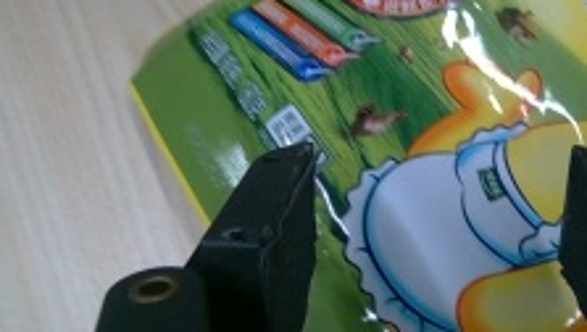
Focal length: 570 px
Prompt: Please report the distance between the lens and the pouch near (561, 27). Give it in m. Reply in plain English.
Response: The range from the camera to the pouch near (561, 27) is 0.13 metres.

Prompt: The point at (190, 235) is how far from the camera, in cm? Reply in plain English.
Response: The distance from the camera to the point at (190, 235) is 15 centimetres.

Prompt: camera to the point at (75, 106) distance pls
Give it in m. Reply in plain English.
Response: The depth of the point at (75, 106) is 0.18 metres.

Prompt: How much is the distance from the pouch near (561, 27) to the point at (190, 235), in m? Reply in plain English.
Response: The 3D distance between the pouch near (561, 27) and the point at (190, 235) comes to 0.11 metres.

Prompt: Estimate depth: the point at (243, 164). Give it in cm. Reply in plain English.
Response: The depth of the point at (243, 164) is 14 centimetres.

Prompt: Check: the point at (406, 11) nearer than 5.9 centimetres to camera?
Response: No.

